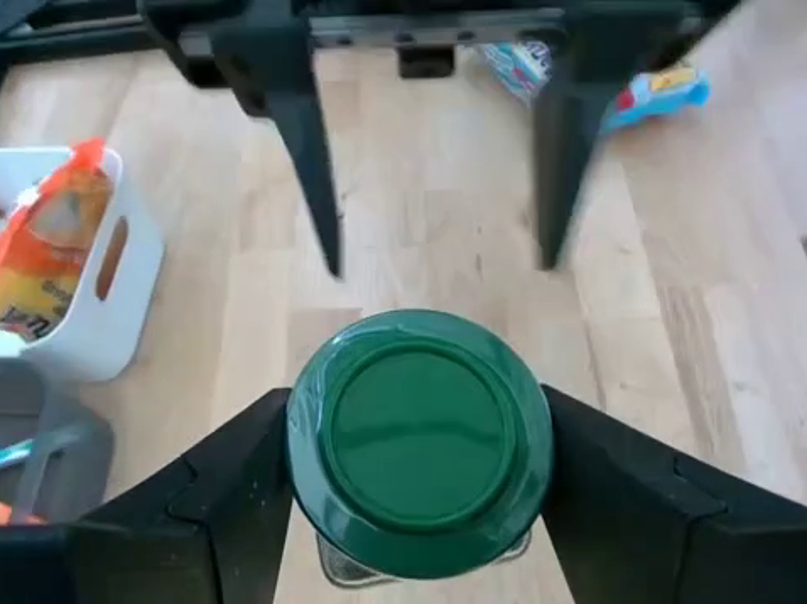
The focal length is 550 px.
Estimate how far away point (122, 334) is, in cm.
35.7
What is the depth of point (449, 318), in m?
0.10
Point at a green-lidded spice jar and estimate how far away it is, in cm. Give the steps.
Position in the image: (419, 434)
Edges: (289, 454), (552, 434)
Size in pixels = √((552 − 289)² + (454 − 434)²) = 264 px
Actual size ≈ 4.2 cm
Depth = focal length × actual size / size in pixels = 550 × 4.2 / 264 = 8.8 cm
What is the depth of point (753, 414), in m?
0.30
